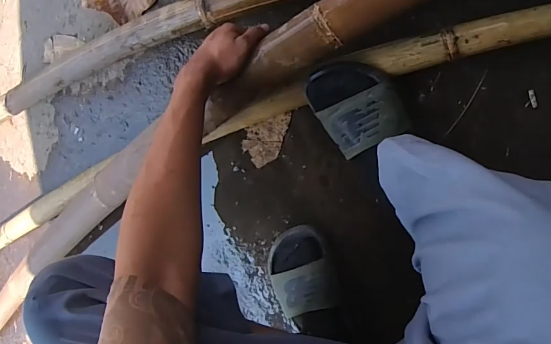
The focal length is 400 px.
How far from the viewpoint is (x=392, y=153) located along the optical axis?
324mm

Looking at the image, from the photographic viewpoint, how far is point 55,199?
0.765 meters

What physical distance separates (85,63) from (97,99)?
8.6cm

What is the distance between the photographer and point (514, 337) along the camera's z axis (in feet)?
0.389

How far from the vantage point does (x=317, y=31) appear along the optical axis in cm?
49.3

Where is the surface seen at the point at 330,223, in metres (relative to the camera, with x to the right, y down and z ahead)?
(0.092, 0.086, 0.655)

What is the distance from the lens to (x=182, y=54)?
0.687m

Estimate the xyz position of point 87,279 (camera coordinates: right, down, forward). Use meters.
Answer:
(-0.203, 0.103, 0.371)

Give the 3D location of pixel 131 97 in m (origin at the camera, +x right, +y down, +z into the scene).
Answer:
(-0.287, -0.144, 0.725)

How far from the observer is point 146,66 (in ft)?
2.332

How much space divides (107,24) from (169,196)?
527 mm

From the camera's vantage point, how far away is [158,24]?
2.046 feet

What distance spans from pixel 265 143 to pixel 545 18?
50.5 centimetres

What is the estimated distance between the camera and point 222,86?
1.765 ft

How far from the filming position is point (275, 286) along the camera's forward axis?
26.21 inches
